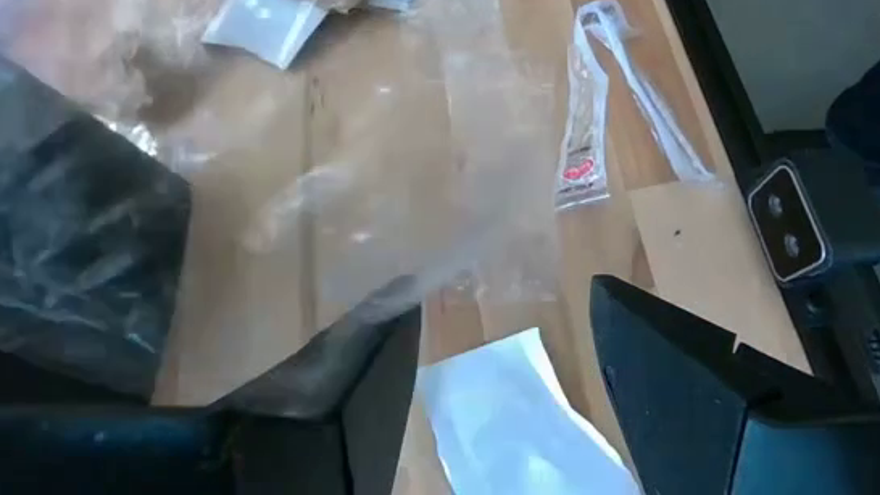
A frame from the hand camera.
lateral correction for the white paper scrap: Right.
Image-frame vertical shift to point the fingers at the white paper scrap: Down.
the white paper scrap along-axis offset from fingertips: 10.2 cm.
